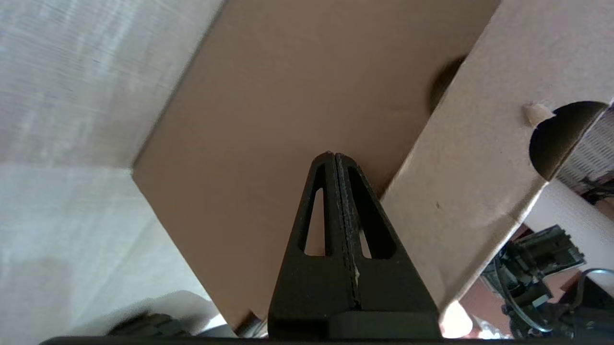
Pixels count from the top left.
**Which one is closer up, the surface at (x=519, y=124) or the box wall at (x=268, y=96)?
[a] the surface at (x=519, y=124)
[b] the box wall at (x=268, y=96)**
[a]

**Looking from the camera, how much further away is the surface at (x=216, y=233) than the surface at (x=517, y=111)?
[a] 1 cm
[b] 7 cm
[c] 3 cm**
[b]

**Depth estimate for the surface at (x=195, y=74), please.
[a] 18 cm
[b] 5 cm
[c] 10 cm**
[a]

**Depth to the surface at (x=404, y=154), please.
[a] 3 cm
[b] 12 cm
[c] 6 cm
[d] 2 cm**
[b]

